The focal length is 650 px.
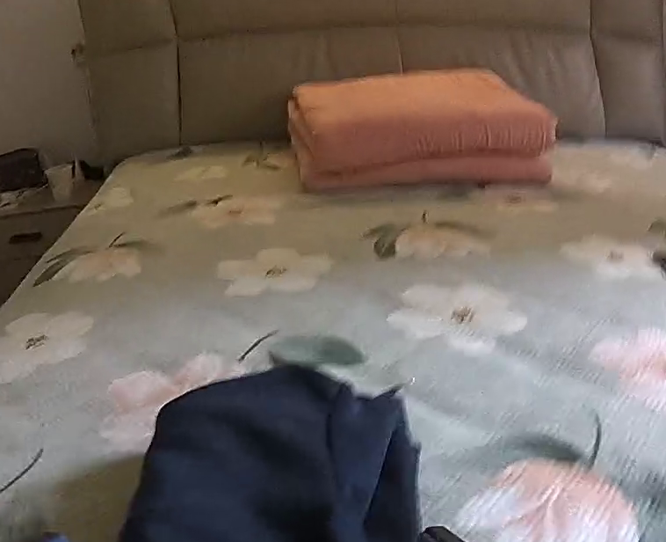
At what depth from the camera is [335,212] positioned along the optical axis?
4.612 feet

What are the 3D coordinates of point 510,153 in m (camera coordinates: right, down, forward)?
(0.447, -0.304, 1.598)

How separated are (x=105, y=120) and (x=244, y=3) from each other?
1.891 ft

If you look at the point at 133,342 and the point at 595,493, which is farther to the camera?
the point at 133,342

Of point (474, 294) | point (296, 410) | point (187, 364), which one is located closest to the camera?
point (296, 410)

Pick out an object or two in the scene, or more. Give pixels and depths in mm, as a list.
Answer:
- dark navy garment (275, 532): 442 mm
- floral bed (503, 330): 910 mm

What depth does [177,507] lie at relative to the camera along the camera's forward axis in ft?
1.490

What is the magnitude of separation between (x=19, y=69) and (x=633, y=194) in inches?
79.42

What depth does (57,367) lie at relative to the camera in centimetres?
84.8

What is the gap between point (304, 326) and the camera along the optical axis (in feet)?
3.046

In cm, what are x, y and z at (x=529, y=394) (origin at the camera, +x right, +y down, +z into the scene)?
(24.1, 14.2, 76.0)

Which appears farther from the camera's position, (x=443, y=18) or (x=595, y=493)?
(x=443, y=18)

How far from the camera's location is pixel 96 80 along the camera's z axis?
6.443ft

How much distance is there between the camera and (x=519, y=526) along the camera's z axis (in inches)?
21.83

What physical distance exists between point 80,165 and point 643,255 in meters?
1.827

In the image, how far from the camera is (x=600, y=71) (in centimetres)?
209.8

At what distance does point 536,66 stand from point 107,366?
1.775 meters

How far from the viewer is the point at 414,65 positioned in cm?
201.6
